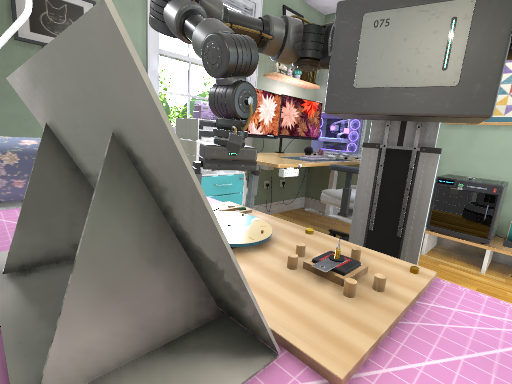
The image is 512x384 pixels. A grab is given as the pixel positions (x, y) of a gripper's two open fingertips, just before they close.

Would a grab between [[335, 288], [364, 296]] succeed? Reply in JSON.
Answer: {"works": true}

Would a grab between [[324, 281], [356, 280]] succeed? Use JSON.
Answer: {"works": false, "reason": "misses"}

